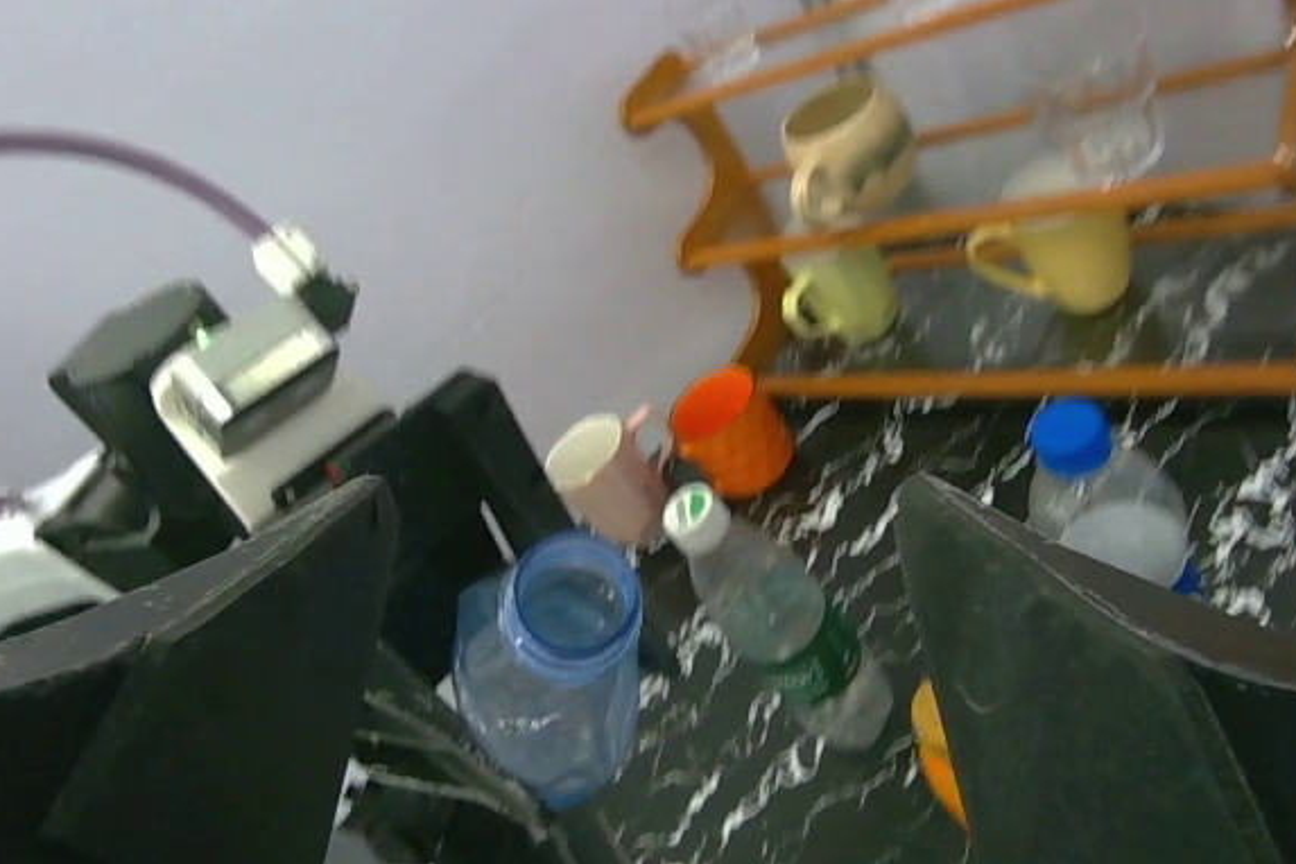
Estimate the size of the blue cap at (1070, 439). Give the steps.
Physical size ≈ 3.3 cm
Edge pixels: (1070, 399), (1070, 476)
Size in pixels = 476 - 399 = 77 px
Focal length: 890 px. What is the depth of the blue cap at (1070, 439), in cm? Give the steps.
Distance = focal length · physical size / size in pixels = 890 · 3.3 / 77 = 38.1 cm
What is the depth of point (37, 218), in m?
0.691
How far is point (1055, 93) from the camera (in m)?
0.583
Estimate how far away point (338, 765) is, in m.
0.122
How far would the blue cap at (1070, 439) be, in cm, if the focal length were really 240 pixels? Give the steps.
Distance = focal length · physical size / size in pixels = 240 · 3.3 / 77 = 10.3 cm
